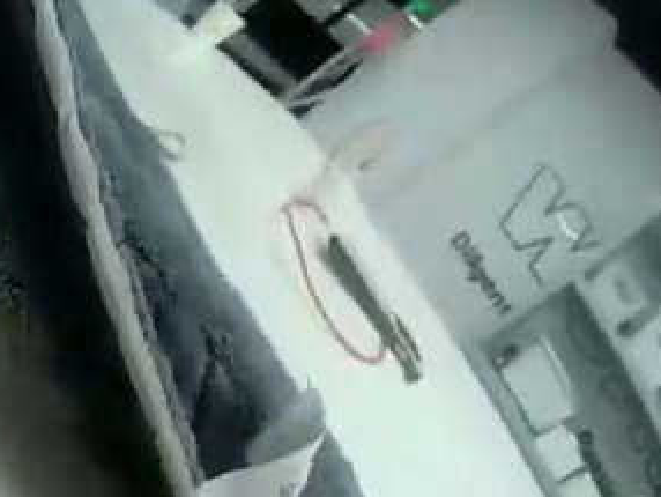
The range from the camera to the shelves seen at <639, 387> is 1716 mm.
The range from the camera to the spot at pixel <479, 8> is 2436 mm.
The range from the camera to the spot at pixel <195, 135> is 394 mm.
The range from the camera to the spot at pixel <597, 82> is 2275 mm.
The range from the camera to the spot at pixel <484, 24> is 2425 mm.
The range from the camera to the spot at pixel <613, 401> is 2034 mm.
